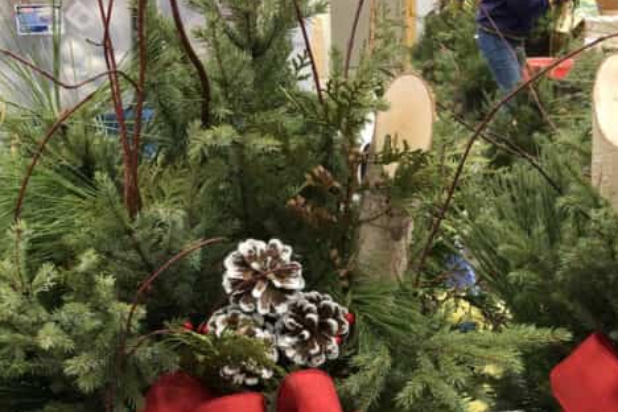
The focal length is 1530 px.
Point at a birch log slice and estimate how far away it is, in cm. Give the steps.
Position in the image: (374, 204)
Endpoints: (377, 277), (411, 74)
Size in pixels = sqrt((411 - 377)^2 + (277 - 74)^2) = 206 px
Real size: about 21.2 cm
Depth = focal length * real size / size in pixels = 1530 * 21.2 / 206 = 157.5 cm
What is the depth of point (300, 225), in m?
1.521
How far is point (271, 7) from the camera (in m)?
1.496
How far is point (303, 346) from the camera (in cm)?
145.8
